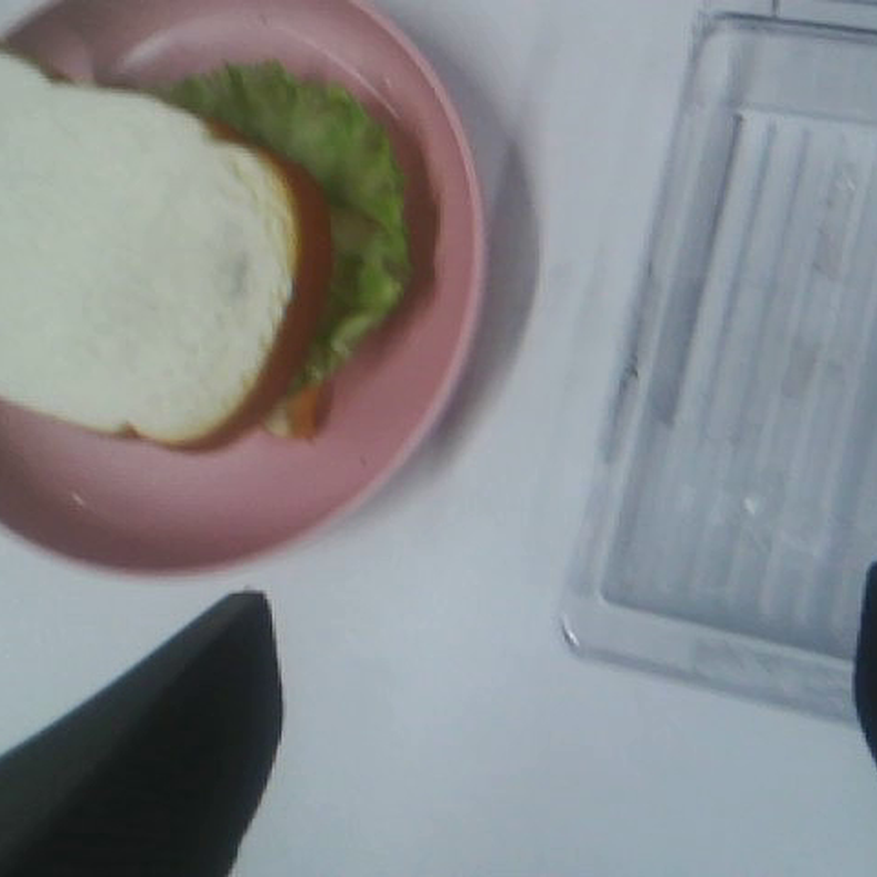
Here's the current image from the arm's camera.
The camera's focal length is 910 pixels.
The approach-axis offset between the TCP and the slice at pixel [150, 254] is one hundred sixty-eight millimetres.
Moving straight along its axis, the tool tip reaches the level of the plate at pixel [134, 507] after one hundred eighty-one millimetres.
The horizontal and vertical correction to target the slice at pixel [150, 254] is one hundred thirteen millimetres to the left and eighteen millimetres up.
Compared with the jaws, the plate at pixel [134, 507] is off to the left.
